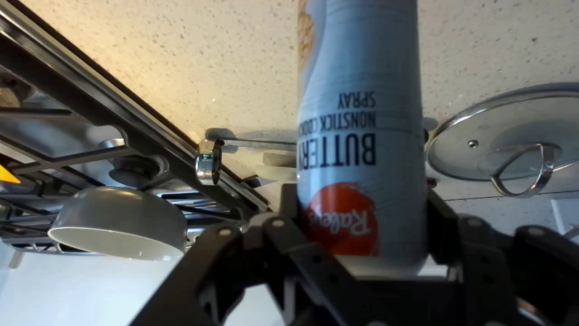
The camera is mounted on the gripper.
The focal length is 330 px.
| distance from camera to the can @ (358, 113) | 5.0 in |
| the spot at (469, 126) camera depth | 12.5 in |
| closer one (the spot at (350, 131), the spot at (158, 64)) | The spot at (350, 131) |
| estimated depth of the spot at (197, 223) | 22.8 in |
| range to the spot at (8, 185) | 19.2 in |
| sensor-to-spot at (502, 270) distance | 3.5 in |
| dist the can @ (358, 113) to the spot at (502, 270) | 2.7 in |
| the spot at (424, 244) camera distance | 5.1 in |
